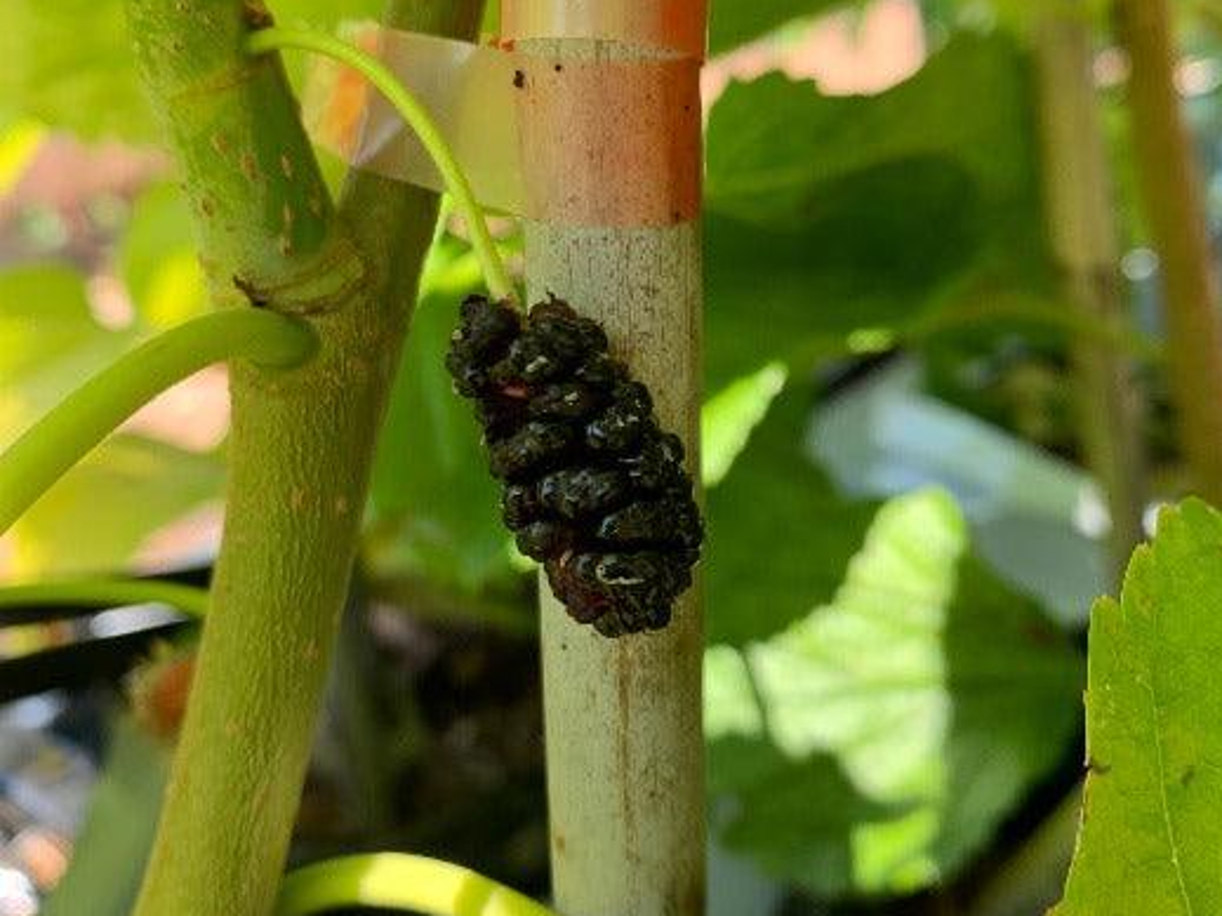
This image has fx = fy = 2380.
Input: what length is the ripe mulberry fruit
Output: Along its longest axis, the ripe mulberry fruit measures 0.03 m.
Input: For this photo, is the green leaf at column 886, row 714 or the curved stem at column 413, row 123 closer to the camera?
Output: Looking at the green leaf at column 886, row 714 and the curved stem at column 413, row 123, what sits nearer the lens is the curved stem.
